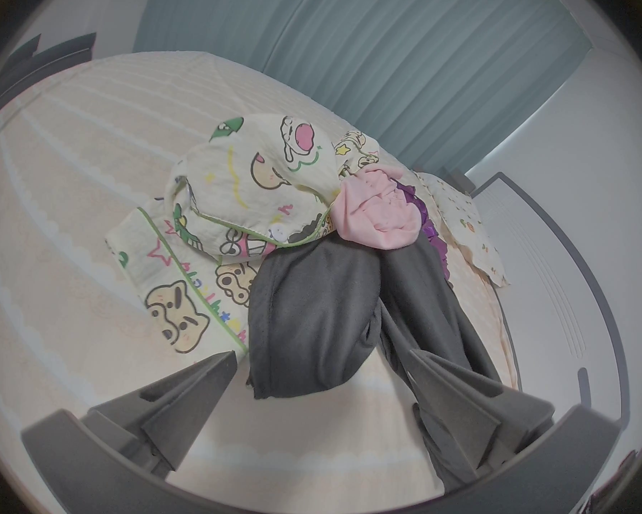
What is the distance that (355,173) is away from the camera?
24.3 cm

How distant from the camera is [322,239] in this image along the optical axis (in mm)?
192

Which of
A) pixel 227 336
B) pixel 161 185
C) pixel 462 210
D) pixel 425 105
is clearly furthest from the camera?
pixel 425 105

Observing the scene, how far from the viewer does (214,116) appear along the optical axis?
264 mm

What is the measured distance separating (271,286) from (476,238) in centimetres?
80.6

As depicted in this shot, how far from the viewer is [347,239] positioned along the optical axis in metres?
0.195

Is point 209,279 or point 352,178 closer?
point 209,279

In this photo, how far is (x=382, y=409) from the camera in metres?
0.146

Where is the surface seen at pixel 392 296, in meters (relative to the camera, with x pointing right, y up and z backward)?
(0.074, -0.041, -0.185)

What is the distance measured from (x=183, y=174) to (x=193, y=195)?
0.041 m

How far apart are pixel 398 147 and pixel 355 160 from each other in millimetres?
1345

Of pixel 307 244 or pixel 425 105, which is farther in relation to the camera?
pixel 425 105

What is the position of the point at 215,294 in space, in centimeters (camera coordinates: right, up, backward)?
(-8.1, -2.8, -13.0)

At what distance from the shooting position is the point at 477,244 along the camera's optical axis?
0.597 meters

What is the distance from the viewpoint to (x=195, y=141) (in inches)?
8.11

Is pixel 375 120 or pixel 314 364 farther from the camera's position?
pixel 375 120

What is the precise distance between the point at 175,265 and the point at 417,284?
0.222 meters

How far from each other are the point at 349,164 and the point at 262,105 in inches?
14.90

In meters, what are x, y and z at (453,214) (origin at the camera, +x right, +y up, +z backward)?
(0.540, 0.177, -0.656)

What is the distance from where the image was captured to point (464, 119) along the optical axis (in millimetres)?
954

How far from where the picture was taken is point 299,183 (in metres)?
0.153

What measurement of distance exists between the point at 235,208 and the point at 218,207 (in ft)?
0.039

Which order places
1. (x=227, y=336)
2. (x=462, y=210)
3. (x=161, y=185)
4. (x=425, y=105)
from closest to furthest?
(x=227, y=336) < (x=161, y=185) < (x=462, y=210) < (x=425, y=105)
